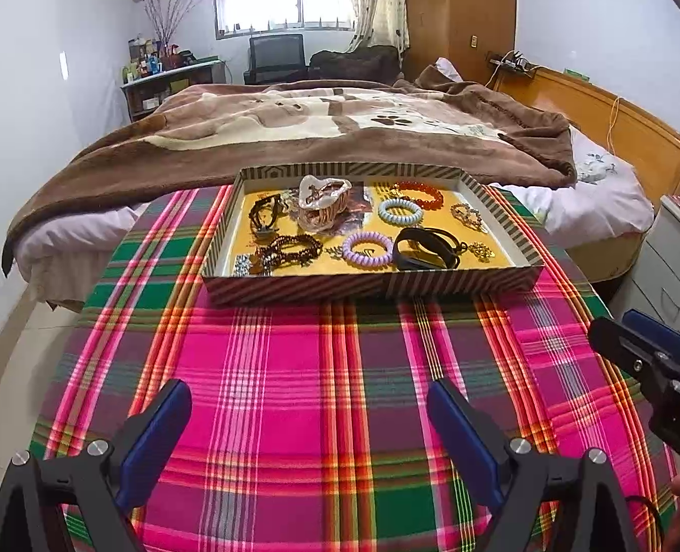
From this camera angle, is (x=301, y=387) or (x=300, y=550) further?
(x=301, y=387)

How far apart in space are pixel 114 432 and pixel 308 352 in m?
0.163

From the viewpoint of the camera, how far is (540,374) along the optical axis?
21.5 cm

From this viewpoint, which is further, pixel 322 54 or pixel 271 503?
pixel 322 54

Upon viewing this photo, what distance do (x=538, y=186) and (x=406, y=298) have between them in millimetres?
668

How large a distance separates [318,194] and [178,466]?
30.1 cm

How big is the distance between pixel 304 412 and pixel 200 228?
0.262 m

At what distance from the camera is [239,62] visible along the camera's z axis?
2.008 meters

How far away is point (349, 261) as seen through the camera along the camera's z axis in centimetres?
30.3

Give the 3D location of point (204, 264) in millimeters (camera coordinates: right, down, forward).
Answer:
(-114, -11, 245)

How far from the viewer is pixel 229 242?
32.3 cm

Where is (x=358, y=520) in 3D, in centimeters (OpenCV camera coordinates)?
(1.4, 13.9, 13.8)

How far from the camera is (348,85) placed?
156.2 centimetres

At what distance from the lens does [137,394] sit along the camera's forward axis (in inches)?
7.30

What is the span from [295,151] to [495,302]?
547 mm

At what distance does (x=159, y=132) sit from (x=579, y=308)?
1.010 m

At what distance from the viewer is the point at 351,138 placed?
28.66 inches

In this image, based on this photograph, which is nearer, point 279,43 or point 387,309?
point 387,309

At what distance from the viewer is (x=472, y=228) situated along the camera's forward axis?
364 mm

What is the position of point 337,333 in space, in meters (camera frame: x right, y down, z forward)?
(-0.002, 0.046, 0.244)

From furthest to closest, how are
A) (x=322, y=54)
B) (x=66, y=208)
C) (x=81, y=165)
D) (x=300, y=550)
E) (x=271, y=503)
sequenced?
(x=322, y=54), (x=81, y=165), (x=66, y=208), (x=271, y=503), (x=300, y=550)

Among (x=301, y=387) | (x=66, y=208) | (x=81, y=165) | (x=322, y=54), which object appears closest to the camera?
(x=301, y=387)

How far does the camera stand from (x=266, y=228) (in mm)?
324
